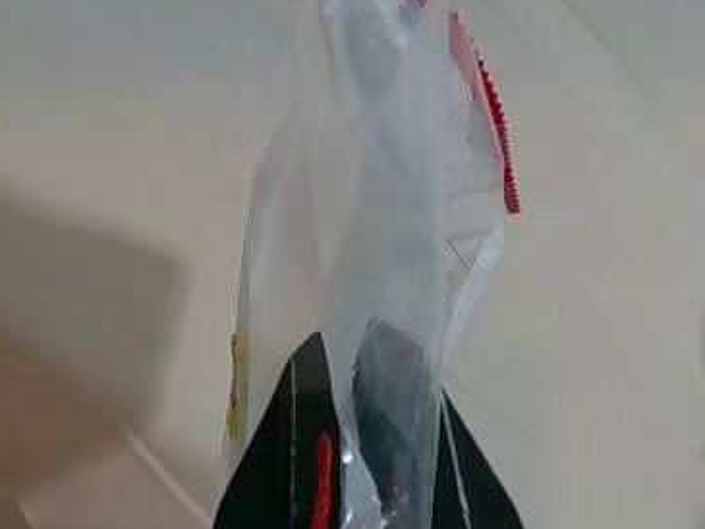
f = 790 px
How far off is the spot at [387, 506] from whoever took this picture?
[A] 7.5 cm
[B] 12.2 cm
[A] 7.5 cm
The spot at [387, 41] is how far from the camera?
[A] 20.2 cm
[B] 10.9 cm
[B] 10.9 cm
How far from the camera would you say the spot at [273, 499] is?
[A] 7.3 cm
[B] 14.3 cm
[A] 7.3 cm
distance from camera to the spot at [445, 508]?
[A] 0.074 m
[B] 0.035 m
[A] 0.074 m
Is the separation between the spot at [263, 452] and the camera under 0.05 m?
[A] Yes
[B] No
[B] No
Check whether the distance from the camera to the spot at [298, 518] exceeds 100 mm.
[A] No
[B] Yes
[A] No
